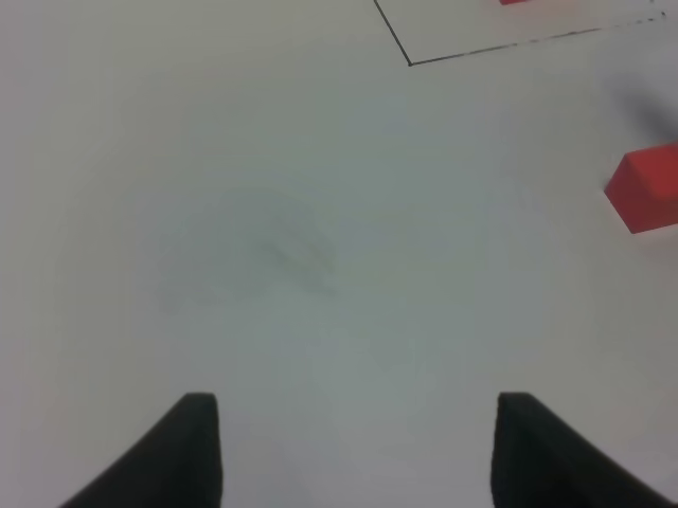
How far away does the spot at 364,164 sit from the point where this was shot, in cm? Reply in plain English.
Close to 47.0cm.
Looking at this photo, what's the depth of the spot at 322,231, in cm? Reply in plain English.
Its depth is about 43.4cm.
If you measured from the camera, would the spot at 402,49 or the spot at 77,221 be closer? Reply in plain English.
The spot at 77,221.
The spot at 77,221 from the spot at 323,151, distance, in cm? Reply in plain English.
~17.7cm
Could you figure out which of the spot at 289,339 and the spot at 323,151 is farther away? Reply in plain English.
The spot at 323,151 is further.
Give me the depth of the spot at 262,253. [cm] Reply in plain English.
Looks like 42.1cm.
